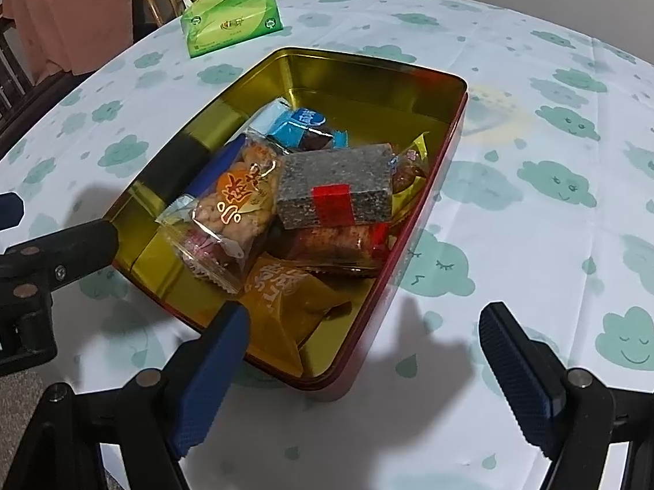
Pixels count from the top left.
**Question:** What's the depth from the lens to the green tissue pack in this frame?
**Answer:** 39.4 centimeters

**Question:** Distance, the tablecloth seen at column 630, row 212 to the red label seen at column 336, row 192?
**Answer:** 23.0 centimeters

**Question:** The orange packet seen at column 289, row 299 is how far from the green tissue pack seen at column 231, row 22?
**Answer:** 38.8 centimeters

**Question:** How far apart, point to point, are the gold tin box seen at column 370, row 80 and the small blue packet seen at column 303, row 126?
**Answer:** 9.6 centimeters

